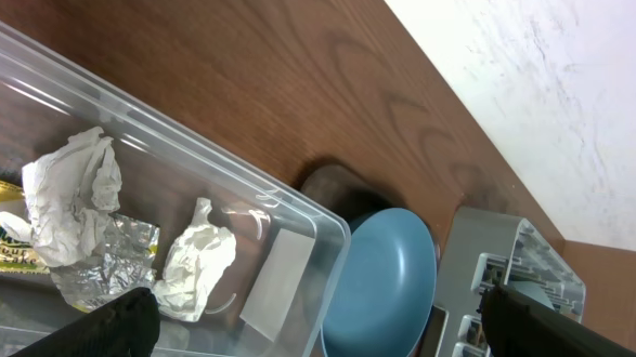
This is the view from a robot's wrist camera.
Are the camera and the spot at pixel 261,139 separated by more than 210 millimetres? Yep
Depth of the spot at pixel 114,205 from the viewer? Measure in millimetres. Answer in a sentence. Along the camera's viewing axis, the spot at pixel 114,205 is 229 millimetres out.
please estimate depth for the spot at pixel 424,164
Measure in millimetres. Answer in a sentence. The camera sees the spot at pixel 424,164 at a depth of 525 millimetres.
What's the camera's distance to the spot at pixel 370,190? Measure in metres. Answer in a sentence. The camera sees the spot at pixel 370,190 at a depth of 0.437 metres.
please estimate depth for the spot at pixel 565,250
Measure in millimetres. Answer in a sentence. From the viewpoint of this photo, the spot at pixel 565,250 is 1015 millimetres away.
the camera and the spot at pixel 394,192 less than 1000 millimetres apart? Yep
